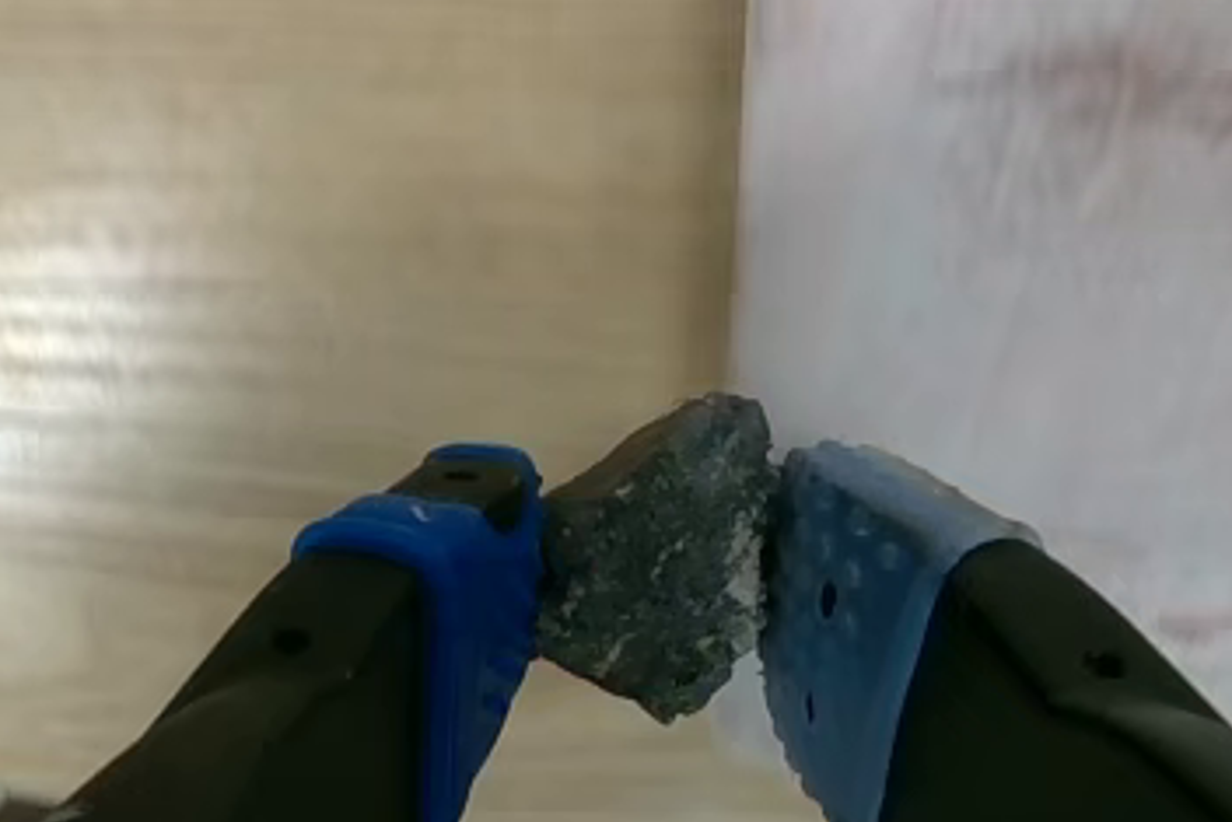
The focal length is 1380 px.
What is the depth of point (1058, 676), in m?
0.100
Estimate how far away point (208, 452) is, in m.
0.150
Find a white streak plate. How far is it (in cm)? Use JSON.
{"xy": [1153, 218], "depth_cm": 10.7}
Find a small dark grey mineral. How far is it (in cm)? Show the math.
Position in the image: (652, 561)
Opposite edges: (637, 705), (671, 409)
Apparent span = √((671 − 637)² + (705 − 409)²) = 298 px
Real span ≈ 3.2 cm
Depth = focal length × real span / apparent span = 1380 × 3.2 / 298 = 14.8 cm
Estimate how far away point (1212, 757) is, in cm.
8.9
